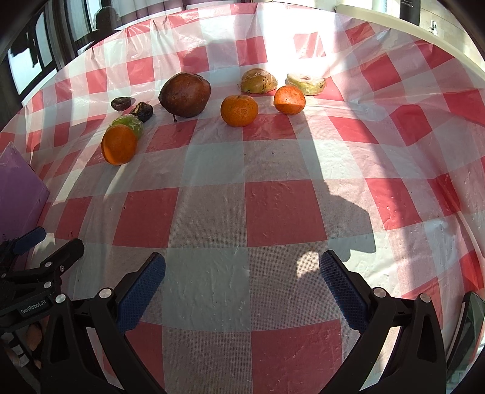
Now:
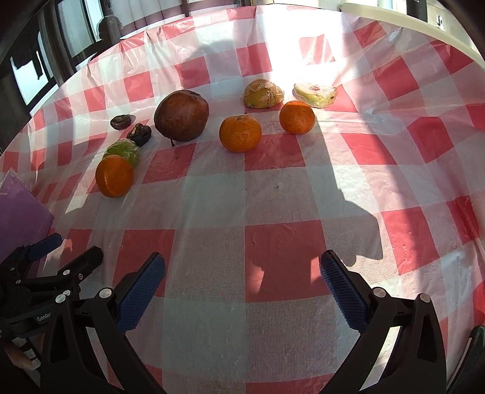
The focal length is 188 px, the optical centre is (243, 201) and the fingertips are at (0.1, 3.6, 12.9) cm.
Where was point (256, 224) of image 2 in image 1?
[254, 181]
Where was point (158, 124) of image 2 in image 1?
[164, 100]
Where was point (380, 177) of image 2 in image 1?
[363, 152]
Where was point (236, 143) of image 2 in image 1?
[236, 117]
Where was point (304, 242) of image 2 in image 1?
[298, 196]
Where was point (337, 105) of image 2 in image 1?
[326, 94]
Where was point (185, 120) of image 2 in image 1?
[189, 97]
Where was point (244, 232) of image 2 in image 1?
[244, 187]
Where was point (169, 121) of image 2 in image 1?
[175, 98]
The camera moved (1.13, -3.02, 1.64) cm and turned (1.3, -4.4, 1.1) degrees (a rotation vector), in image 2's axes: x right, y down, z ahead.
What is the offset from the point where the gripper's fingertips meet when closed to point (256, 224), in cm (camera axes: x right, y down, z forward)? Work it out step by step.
In image 1: (254, 181)
Lens distortion: small
Corrected for the turn = (254, 181) rotated by (-1.3, 4.4, -1.1) degrees = (268, 185)
Disparity in y = 185 − 224 = -39 px
Pixels from centre = 185 − 201 = -16 px
Depth = (focal length × move down − pixels from centre × move ahead) ÷ disparity = (188 × (-3.02) − (-16) × 1.64) ÷ (-39) = (-567.76 − (-26.24)) ÷ (-39) = -541.52 ÷ (-39) = 13.9 cm
Right of the camera = (x − centre x) × depth ÷ focal length = (256 − 243) × 13.9 ÷ 188 = 1.0 cm
Down from the camera = (y − centre y) × depth ÷ focal length = (224 − 201) × 13.9 ÷ 188 = 1.7 cm
Offset = (right, down, depth) − fingertips = (1.0, 1.7, 13.9) − (0.1, 3.6, 12.9) = (0.9, -1.9, 1.0) cm
Would closing now pinch that exact spot? maybe
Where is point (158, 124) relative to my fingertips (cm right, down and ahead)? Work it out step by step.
In image 1: (164, 100)
Lens distortion: too large to triangulate
Depth by eye ≈ 18.1 cm
Right of the camera ≈ -9.5 cm
Down from the camera ≈ -8.6 cm
Offset = (right, down, depth) − fingertips = (-9.5, -8.6, 18.1) − (0.1, 3.6, 12.9) = (-9.6, -12.2, 5.2) cm
Would closing now pinch that exact spot? no
